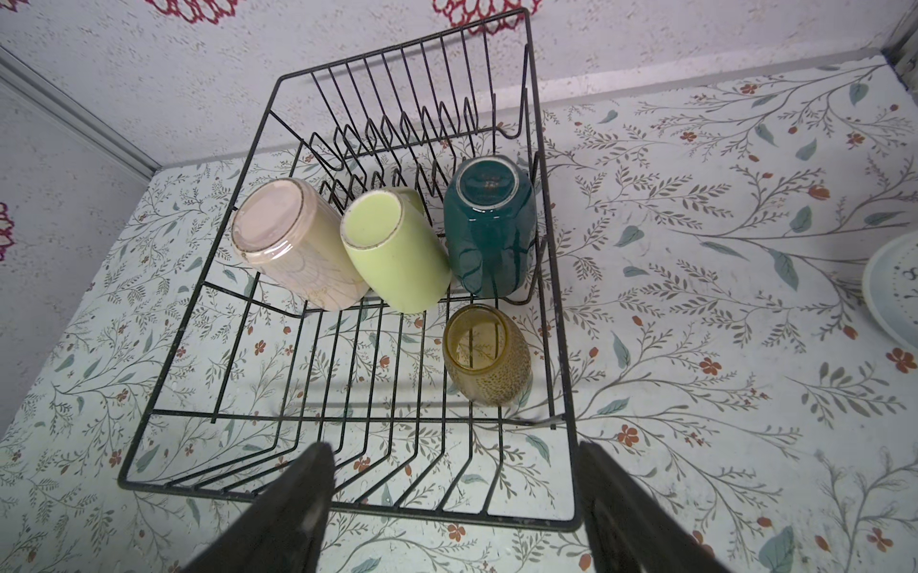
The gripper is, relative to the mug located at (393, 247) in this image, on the right.
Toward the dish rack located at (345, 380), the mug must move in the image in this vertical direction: down.
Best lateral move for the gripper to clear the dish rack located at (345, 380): right.
